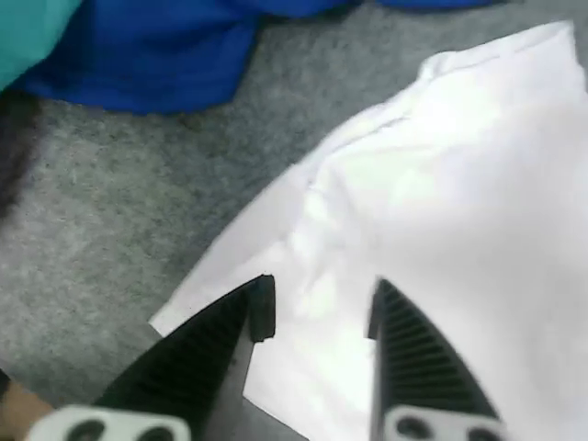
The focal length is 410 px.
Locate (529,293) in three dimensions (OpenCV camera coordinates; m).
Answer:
(0.109, 0.035, 0.200)

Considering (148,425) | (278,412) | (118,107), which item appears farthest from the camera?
(278,412)

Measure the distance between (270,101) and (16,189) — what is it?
12.4 cm

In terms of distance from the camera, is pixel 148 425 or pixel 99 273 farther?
pixel 99 273

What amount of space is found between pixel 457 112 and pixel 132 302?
0.176 metres

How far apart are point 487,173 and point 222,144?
0.121 m

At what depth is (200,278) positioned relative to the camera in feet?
0.656

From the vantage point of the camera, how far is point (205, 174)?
0.190 m

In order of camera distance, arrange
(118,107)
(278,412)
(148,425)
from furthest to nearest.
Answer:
(278,412) > (118,107) > (148,425)

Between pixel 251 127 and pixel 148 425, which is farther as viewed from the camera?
pixel 251 127

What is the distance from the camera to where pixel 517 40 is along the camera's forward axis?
0.179 meters

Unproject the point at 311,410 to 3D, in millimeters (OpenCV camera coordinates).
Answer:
(5, 98, 214)

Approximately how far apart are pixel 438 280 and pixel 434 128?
0.234 feet

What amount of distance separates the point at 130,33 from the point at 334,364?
0.562 feet

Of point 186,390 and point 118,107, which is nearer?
point 186,390

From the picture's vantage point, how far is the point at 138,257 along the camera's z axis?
197 millimetres

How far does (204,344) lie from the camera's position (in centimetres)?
9.8

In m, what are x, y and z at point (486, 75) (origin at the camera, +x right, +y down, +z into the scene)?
(0.080, -0.063, 0.181)

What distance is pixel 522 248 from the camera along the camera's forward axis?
0.196m

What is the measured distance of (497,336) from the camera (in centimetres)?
20.2

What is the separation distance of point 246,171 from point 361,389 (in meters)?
0.124

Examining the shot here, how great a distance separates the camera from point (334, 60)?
0.180 metres

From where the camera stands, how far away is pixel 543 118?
185 mm
